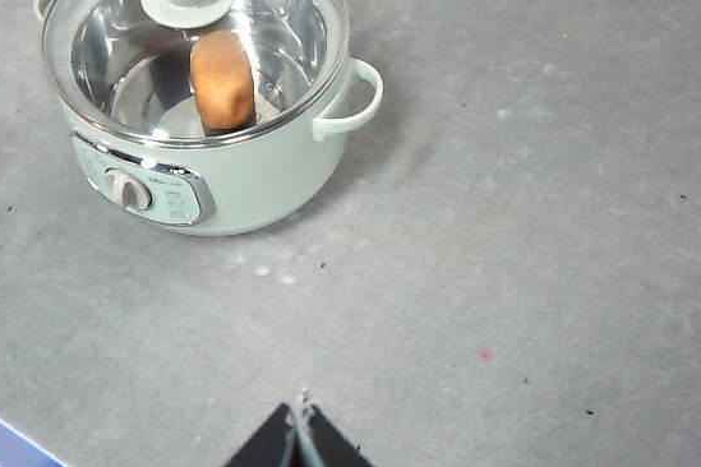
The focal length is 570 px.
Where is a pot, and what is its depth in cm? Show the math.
Location: (254, 180)
Edges: (64, 118), (372, 118)
Apparent size = 372 - 64 = 308 px
Actual size ≈ 23.4 cm
Depth = focal length · actual size / apparent size = 570 · 23.4 / 308 = 43.3 cm
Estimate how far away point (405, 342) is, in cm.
48.2
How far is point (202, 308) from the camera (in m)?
0.497
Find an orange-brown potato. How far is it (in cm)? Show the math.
Location: (222, 78)
Edges: (193, 87), (252, 75)
Apparent size = √((252 - 193)² + (87 - 75)²) = 60 px
Actual size ≈ 5.0 cm
Depth = focal length · actual size / apparent size = 570 · 5.0 / 60 = 47.5 cm
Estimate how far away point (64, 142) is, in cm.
57.4
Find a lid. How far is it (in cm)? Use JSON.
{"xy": [139, 51], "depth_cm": 52.2}
